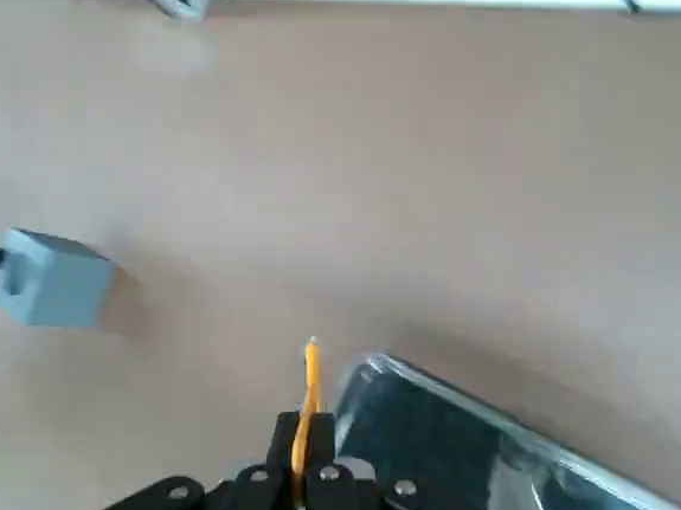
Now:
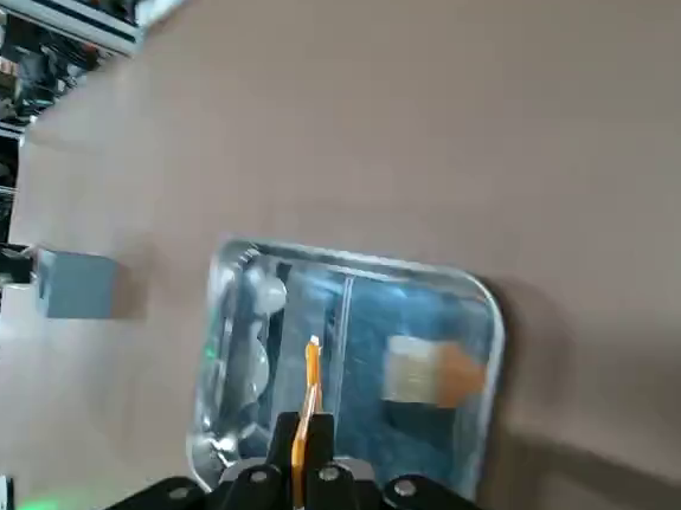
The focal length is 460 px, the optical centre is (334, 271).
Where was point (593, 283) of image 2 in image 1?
out of view
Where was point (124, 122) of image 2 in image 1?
[147, 92]
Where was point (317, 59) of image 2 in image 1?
[515, 205]
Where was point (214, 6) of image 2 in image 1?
[347, 44]
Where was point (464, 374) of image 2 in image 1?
out of view
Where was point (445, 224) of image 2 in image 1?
[662, 454]
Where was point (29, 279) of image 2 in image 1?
out of view
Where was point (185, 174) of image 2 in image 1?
[267, 219]
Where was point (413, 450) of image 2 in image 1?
out of view
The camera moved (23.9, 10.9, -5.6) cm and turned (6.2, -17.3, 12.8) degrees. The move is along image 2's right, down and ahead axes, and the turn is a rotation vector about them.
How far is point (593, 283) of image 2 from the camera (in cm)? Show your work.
Same point in image 1: out of view, so can't triangulate
Estimated depth: about 19.3 cm
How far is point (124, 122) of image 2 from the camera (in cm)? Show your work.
Same point in image 1: (147, 92)
Lens distortion: small
Without the rotation = (147, 92) rotated by (-6.2, 17.3, -12.8) degrees = (272, 185)
Shift in x = 272 - 124 = 148 px
Pixels from centre = 272 - 334 = -62 px
Depth = (focal length * move right - pixels from centre * move ahead) / shift = (460 * 23.9 - (-62) * (-5.6)) / 148 = (10994 - 347.2) / 148 = 10646.8 / 148 = 71.9 cm
